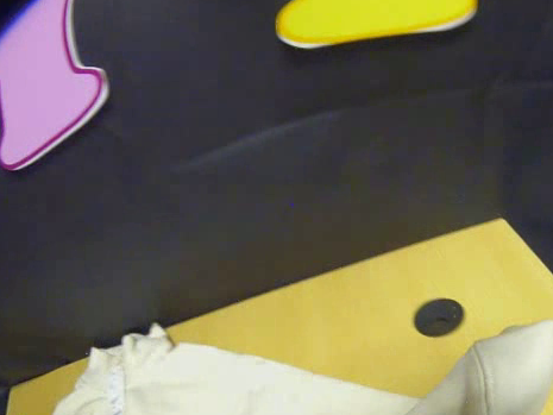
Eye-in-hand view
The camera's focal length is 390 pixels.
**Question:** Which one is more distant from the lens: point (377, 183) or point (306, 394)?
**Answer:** Point (377, 183), I'd say.

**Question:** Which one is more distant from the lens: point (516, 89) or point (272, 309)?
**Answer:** Point (272, 309), I'd say.

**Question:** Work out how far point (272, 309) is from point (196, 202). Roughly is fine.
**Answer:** Straight line: 0.18 m.

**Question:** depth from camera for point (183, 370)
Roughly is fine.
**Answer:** Approximately 0.42 m.

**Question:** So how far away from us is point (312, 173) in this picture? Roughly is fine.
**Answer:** The camera is 0.39 m from point (312, 173).

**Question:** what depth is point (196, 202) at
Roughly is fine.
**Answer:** It's 0.40 m away.

